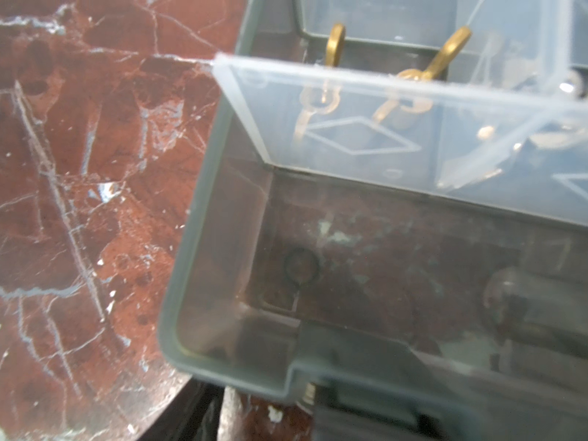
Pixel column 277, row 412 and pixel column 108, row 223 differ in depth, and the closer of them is pixel column 277, row 412.
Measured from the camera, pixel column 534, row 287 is 9.4 centimeters away.
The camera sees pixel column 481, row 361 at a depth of 9.3 centimeters.
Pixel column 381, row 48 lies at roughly 11.7 centimeters from the camera.
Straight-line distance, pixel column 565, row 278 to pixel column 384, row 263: 6.6 centimeters.
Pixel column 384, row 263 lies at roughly 10.3 centimeters from the camera.
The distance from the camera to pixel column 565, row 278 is 9.3 centimeters.
